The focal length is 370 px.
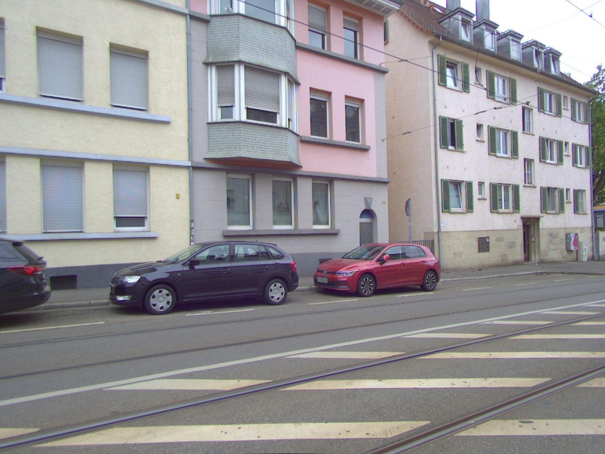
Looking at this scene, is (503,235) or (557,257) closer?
(503,235)

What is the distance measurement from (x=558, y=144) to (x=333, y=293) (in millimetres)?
22100

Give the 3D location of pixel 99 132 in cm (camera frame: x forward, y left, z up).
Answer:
(1005, 559, 249)

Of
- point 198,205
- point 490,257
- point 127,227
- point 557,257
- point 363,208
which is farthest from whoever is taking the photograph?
point 557,257

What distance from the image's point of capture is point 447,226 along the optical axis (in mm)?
18216

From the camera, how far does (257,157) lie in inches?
500

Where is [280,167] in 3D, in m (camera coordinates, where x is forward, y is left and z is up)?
(13.10, 0.79, 2.02)

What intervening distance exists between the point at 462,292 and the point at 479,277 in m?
5.14

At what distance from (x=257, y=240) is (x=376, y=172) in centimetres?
601

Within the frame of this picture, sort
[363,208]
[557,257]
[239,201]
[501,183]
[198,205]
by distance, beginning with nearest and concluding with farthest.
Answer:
[198,205]
[239,201]
[363,208]
[501,183]
[557,257]

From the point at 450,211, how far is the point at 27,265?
56.2ft

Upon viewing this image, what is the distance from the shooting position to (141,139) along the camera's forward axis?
1065 centimetres

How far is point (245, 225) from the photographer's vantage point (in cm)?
1233

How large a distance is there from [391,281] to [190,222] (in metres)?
6.27

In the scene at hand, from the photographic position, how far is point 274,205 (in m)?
13.8

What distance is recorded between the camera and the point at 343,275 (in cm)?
998

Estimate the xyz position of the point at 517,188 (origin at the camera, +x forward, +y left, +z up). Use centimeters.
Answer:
(2172, -1222, 210)

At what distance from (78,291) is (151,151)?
14.2 ft

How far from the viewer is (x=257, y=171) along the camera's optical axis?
501 inches

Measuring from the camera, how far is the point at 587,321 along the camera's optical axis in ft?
22.3

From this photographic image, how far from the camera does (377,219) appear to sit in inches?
622

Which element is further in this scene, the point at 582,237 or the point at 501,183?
the point at 582,237
